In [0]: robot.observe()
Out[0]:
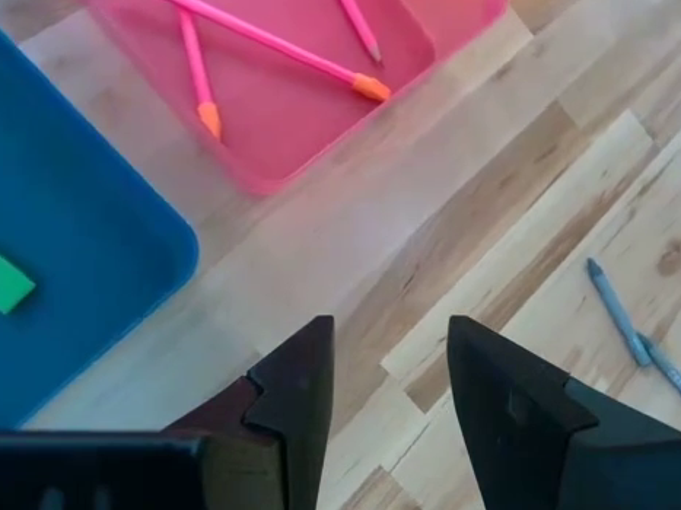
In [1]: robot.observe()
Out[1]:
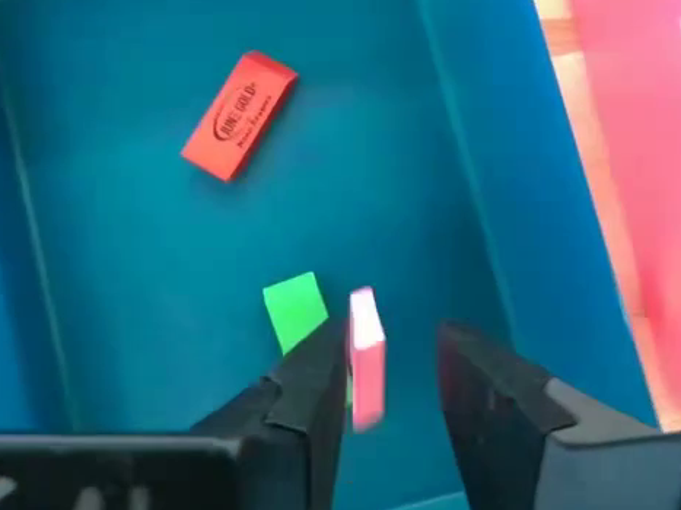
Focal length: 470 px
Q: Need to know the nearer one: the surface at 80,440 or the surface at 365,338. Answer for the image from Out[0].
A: The surface at 80,440.
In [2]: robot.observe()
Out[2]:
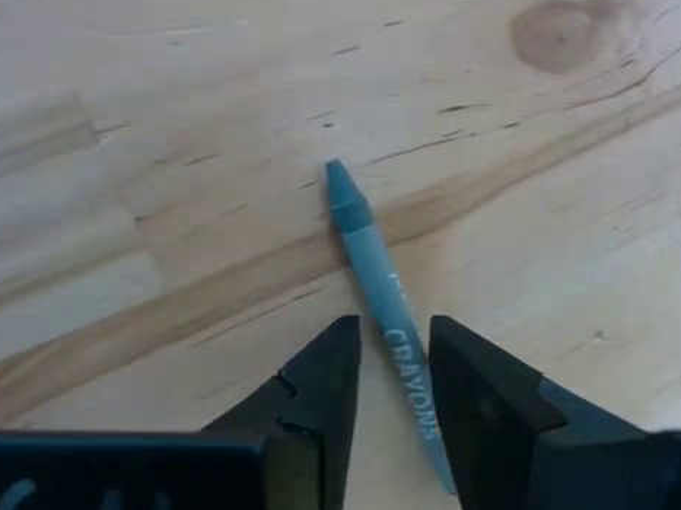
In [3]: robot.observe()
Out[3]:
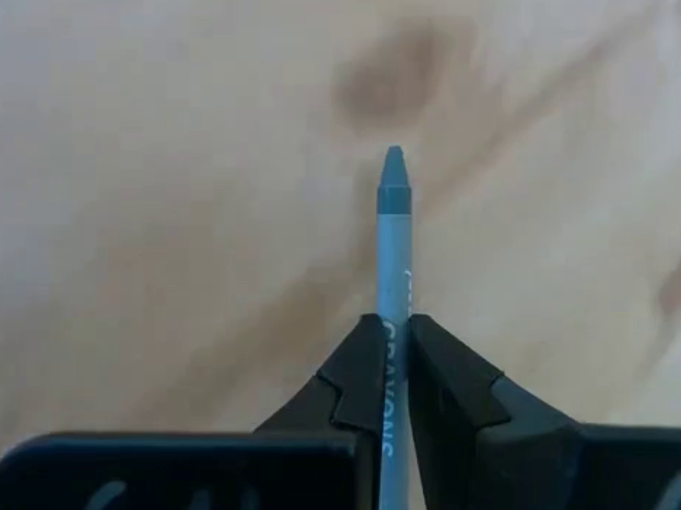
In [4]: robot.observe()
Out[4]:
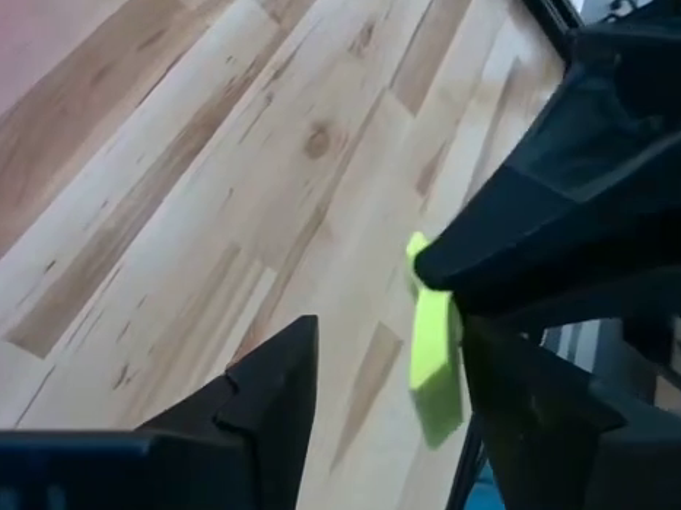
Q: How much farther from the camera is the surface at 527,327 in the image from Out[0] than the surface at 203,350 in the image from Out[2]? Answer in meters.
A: 0.217 meters.
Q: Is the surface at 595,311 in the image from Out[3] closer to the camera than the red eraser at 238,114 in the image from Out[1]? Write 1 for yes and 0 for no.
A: 1
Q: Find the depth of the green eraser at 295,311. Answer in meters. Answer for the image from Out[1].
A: Approx. 0.172 meters.
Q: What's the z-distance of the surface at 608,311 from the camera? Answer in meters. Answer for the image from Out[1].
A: Approx. 0.113 meters.
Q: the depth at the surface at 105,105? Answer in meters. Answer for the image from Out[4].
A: Approx. 0.277 meters.
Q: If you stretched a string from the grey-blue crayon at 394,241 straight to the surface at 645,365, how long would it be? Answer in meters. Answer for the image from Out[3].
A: Approx. 0.098 meters.
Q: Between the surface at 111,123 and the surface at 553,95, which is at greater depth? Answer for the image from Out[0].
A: The surface at 553,95.
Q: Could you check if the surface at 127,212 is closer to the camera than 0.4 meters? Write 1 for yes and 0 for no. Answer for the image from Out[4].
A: 1
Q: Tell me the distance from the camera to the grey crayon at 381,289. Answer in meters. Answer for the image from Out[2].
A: Approx. 0.097 meters.
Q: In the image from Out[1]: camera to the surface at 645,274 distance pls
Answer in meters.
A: Approx. 0.172 meters.
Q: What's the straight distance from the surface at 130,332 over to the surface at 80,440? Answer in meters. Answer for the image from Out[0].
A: Approx. 0.240 meters.
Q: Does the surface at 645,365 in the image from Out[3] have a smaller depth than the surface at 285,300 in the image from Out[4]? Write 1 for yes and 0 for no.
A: 1
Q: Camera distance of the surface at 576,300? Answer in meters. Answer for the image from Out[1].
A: Approx. 0.126 meters.
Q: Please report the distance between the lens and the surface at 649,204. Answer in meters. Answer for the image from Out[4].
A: Approx. 0.102 meters.
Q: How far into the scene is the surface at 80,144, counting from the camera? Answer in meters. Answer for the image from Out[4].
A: Approx. 0.267 meters.
